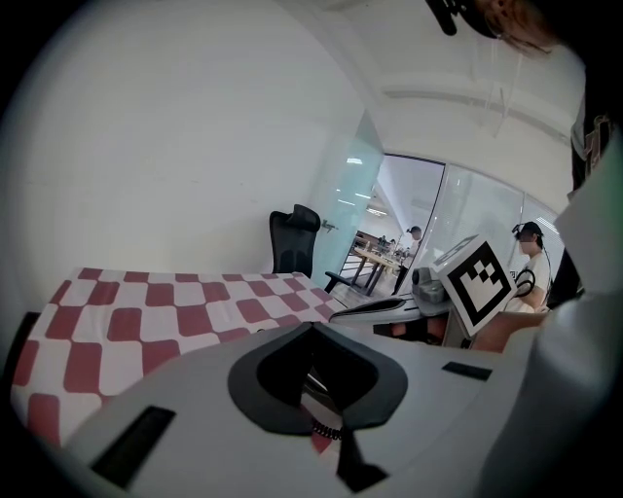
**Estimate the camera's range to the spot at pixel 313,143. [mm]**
1071 mm

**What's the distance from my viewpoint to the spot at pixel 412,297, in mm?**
155 mm

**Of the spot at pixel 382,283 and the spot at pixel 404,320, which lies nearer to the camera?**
the spot at pixel 404,320

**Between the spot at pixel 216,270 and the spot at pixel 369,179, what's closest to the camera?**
the spot at pixel 216,270

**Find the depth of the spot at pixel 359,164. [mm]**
1537 mm

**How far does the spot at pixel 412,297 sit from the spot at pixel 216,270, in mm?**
1101 mm

